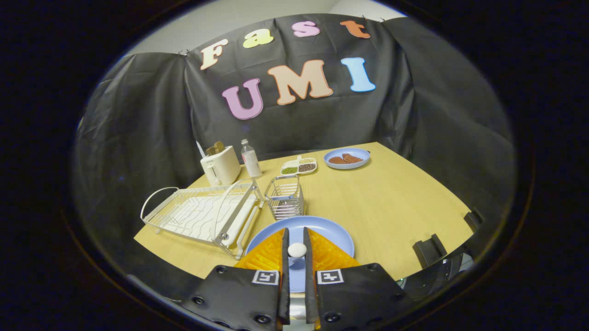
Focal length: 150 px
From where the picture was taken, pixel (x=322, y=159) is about 67.6 centimetres away.
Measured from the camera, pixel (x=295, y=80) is 73.8 centimetres away.
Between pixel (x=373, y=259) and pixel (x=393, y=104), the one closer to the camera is pixel (x=373, y=259).
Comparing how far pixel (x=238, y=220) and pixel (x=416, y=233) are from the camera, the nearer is pixel (x=416, y=233).
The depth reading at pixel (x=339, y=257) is 8.5 centimetres.
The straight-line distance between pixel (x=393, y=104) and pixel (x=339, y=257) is 96.7 centimetres.
